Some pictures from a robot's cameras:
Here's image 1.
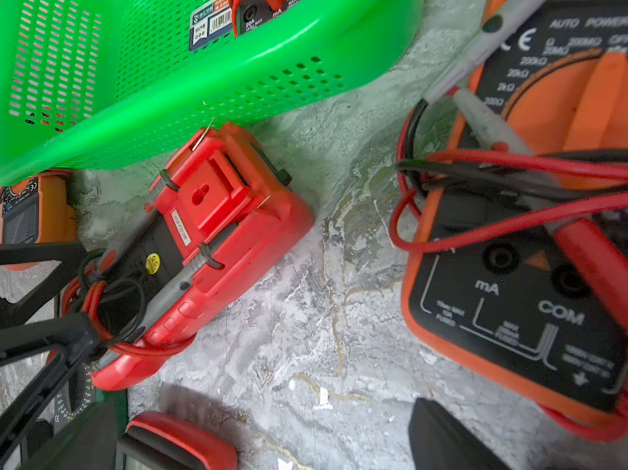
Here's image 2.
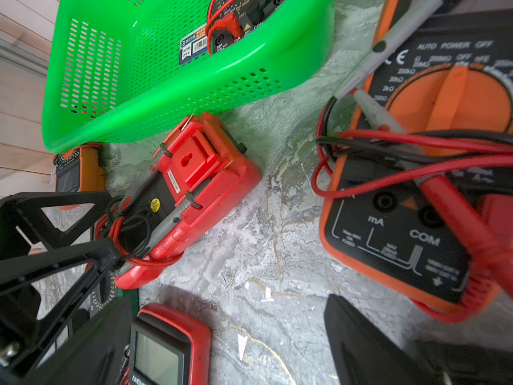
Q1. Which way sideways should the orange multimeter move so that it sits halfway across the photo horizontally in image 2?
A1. right

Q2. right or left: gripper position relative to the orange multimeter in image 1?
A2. right

